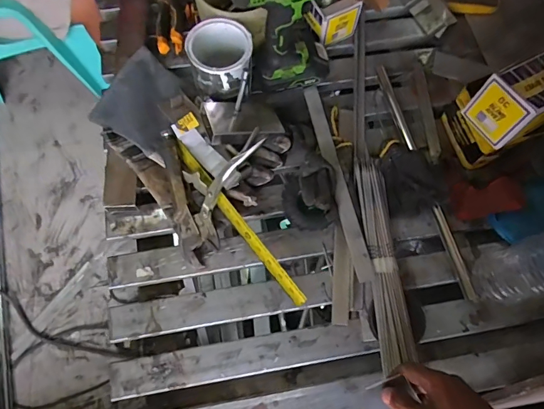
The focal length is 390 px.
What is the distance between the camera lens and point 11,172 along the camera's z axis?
1.562 m

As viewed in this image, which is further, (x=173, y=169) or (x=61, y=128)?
(x=61, y=128)

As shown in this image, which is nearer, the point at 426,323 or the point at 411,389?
the point at 411,389

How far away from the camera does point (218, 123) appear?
665 millimetres

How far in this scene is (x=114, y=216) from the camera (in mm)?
623

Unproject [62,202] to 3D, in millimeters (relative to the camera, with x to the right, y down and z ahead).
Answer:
(-820, -9, 1541)

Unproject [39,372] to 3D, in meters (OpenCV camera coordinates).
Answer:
(-0.793, 0.573, 1.342)

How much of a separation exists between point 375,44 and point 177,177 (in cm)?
44.5

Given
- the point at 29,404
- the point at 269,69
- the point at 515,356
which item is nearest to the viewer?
the point at 515,356

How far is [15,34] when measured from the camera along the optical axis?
131.6 cm

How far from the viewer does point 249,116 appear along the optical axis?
2.255ft

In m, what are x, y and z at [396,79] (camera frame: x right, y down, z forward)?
(0.233, -0.234, 0.735)

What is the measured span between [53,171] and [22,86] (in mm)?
421

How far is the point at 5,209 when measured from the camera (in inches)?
59.41

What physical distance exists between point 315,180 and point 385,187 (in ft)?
0.375

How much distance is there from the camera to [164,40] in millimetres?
704

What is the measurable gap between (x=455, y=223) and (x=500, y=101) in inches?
7.98

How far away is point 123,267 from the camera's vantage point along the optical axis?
1.963 feet

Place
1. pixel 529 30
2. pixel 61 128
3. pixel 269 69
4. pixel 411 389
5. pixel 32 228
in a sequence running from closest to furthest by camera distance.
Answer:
1. pixel 411 389
2. pixel 269 69
3. pixel 529 30
4. pixel 32 228
5. pixel 61 128

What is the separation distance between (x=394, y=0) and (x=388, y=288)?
58.3 cm

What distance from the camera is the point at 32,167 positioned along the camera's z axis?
5.154 feet

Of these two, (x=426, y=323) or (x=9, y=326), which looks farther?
(x=9, y=326)

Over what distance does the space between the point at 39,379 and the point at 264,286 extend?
1.174 m
